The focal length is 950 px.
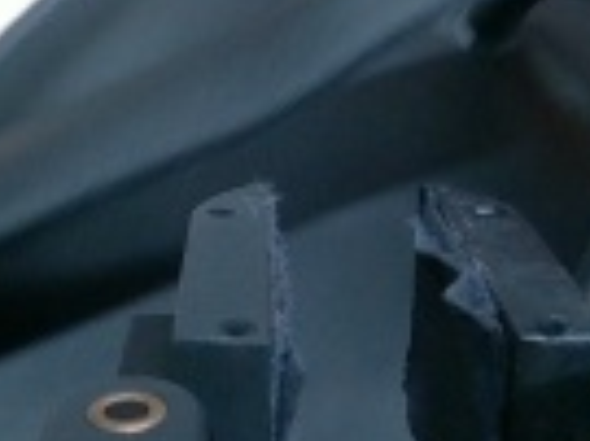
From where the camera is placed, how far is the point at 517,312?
0.270 ft

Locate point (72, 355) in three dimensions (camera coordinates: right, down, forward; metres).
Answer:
(-0.039, 0.023, 0.161)

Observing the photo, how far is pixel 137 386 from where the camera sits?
0.077m

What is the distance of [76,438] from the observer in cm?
7.0

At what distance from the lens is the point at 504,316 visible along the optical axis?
0.083m

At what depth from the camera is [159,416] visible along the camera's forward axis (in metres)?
0.073

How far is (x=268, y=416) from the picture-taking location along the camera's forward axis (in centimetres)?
7.8

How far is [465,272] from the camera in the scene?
9.3 centimetres

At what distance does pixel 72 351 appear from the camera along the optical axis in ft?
0.529

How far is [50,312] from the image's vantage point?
6.46 inches
